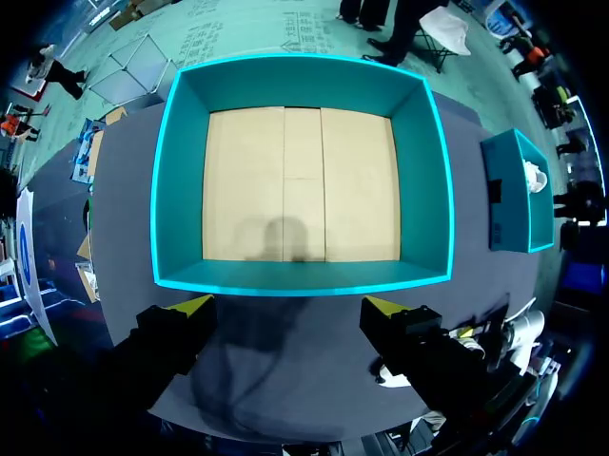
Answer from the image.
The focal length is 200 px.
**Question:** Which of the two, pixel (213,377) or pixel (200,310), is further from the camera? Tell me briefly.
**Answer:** Farther: pixel (213,377)

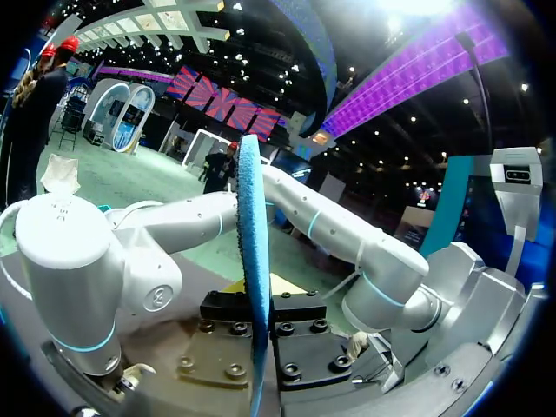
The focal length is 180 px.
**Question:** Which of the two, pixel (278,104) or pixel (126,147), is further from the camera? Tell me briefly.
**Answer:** Farther: pixel (278,104)

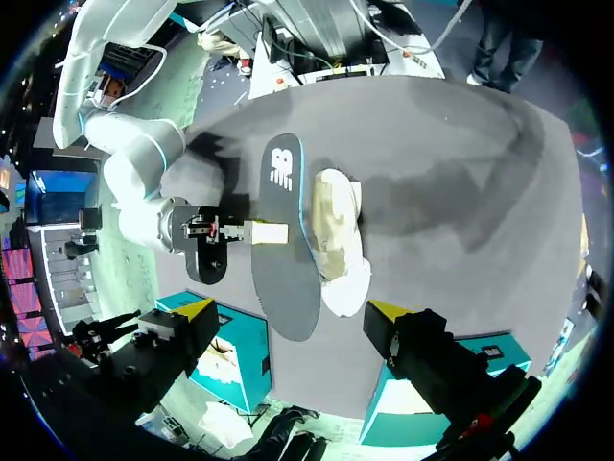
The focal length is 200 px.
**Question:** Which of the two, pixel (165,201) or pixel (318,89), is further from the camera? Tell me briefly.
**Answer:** Farther: pixel (318,89)

